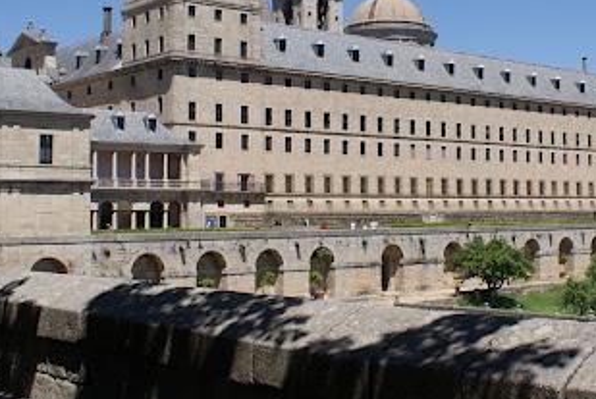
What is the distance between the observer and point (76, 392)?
812 cm

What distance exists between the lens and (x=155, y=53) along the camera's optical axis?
70.7m

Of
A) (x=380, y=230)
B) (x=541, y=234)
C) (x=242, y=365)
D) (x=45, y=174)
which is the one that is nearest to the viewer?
(x=242, y=365)

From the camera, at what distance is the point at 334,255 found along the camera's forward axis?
5982cm

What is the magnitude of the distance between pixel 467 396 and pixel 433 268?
203 feet

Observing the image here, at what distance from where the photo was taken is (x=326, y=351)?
5787mm

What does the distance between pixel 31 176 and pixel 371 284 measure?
2248 centimetres

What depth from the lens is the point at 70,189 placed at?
167ft

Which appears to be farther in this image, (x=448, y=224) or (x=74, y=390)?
(x=448, y=224)

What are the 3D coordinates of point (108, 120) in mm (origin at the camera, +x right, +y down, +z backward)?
(-12232, -5165, -64550)

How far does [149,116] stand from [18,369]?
58596mm

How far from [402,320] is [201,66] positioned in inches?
2563

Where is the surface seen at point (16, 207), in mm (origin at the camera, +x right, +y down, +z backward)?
(-13788, 344, -49344)

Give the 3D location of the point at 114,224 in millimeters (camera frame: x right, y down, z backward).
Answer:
(-11254, 1511, -61625)

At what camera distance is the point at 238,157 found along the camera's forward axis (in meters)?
71.5

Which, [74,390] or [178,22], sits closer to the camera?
[74,390]

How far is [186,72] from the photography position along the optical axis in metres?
68.8

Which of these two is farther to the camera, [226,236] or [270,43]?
[270,43]

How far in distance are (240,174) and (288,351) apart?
65.7 meters

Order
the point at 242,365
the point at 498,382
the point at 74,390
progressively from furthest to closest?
1. the point at 74,390
2. the point at 242,365
3. the point at 498,382

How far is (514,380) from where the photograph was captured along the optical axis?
15.9 ft

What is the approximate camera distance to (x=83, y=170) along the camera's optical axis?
51327 mm

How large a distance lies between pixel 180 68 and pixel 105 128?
25.7 ft
